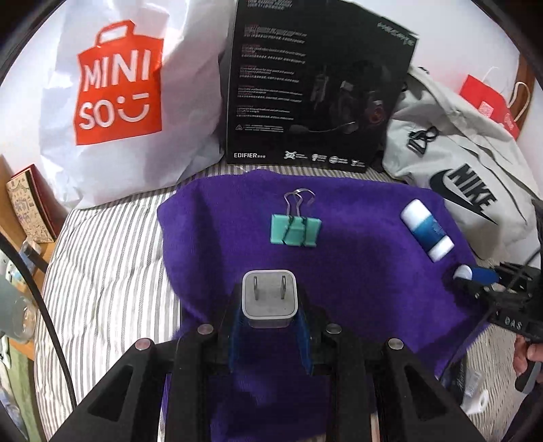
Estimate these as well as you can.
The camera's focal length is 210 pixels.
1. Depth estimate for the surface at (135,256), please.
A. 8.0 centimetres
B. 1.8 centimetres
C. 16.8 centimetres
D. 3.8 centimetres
C. 16.8 centimetres
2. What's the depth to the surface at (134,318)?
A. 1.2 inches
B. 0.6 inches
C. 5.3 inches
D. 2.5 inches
C. 5.3 inches
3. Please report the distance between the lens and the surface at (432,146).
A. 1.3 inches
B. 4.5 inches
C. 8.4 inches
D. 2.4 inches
C. 8.4 inches
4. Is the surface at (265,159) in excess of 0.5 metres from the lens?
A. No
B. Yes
A. No
